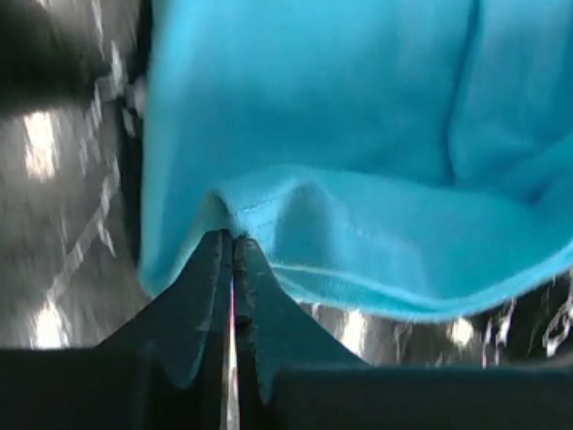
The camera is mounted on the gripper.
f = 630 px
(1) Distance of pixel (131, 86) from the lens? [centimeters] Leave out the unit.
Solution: 17.4
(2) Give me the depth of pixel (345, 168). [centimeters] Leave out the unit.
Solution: 22.0
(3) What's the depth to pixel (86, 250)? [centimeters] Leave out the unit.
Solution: 19.5
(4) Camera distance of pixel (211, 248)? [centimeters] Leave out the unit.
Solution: 13.1
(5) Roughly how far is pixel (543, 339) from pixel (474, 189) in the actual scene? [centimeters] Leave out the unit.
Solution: 20.6
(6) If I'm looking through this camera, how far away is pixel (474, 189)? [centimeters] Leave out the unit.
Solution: 24.0
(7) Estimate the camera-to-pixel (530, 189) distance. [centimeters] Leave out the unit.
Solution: 23.1
